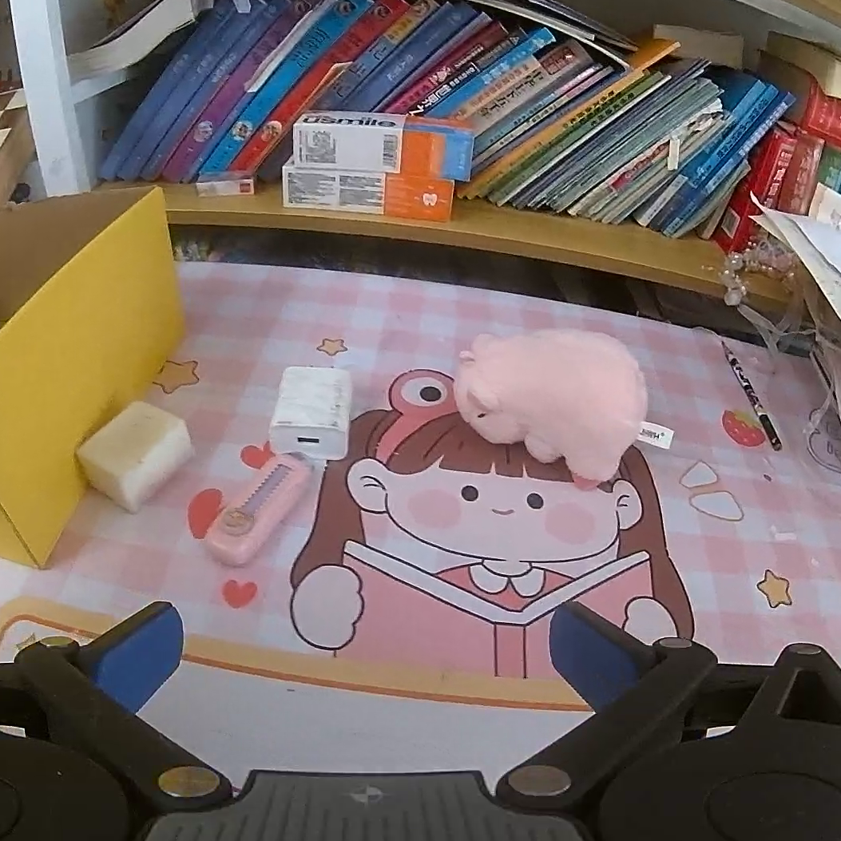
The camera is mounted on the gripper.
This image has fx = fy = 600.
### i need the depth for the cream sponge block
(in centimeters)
29.8 cm

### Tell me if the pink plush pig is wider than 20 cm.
no

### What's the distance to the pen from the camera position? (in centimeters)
38.7 cm

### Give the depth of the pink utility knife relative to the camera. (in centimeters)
29.2 cm

